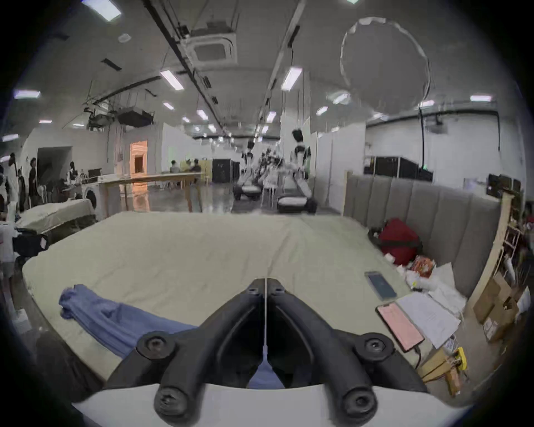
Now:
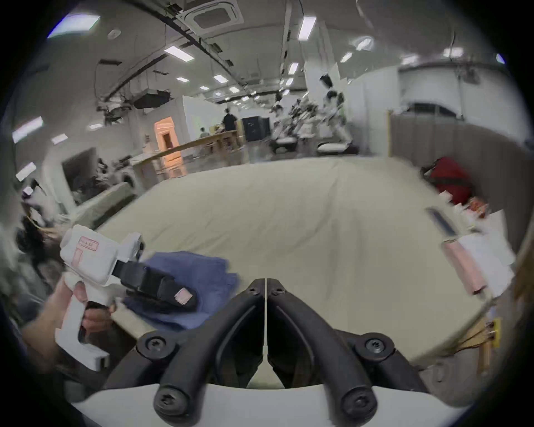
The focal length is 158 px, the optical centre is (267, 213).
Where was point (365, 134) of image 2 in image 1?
[326, 188]
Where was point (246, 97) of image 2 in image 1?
[222, 138]
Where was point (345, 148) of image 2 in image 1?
[305, 203]
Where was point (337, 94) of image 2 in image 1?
[305, 149]
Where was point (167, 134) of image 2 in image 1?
[140, 158]
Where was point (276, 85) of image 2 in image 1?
[251, 131]
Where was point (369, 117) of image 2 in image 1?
[332, 172]
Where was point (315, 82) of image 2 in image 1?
[288, 133]
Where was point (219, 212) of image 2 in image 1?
[171, 265]
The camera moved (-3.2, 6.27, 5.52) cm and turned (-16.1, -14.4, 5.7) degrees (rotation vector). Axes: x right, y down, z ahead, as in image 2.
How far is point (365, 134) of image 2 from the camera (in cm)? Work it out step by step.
In image 1: (326, 188)
Lens distortion: too large to triangulate
Estimated depth ≈ 269.6 cm
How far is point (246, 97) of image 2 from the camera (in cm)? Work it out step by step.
In image 1: (222, 138)
Lens distortion: too large to triangulate
Estimated depth ≈ 630.4 cm
